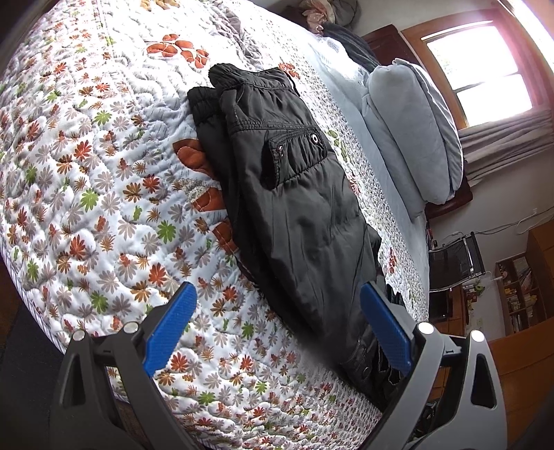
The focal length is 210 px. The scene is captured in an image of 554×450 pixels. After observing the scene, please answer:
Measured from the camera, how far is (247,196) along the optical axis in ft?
0.488

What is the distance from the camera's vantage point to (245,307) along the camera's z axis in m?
0.165

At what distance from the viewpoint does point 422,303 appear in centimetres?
77.8

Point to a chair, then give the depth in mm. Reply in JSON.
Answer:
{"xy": [454, 256], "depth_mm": 1283}

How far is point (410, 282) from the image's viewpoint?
0.689 metres

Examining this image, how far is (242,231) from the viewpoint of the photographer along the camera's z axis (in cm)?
16.5

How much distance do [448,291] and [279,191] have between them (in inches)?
67.38

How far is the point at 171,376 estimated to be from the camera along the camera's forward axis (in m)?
0.102

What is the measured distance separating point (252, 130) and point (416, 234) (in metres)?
1.168

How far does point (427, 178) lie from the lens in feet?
2.607

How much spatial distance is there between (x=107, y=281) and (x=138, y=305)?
2.5 cm

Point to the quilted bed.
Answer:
[90,166]

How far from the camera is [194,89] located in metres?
0.154

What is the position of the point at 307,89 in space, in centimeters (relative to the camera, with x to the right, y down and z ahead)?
(7.2, -33.9, 44.2)

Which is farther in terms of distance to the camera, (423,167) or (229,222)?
(423,167)

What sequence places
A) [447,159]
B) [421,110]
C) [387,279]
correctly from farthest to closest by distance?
1. [447,159]
2. [421,110]
3. [387,279]

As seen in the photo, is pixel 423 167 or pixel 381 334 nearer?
pixel 381 334

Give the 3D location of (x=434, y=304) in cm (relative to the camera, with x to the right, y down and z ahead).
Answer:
(125.1, 62.1, 129.7)

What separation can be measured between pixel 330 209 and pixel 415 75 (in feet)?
2.903
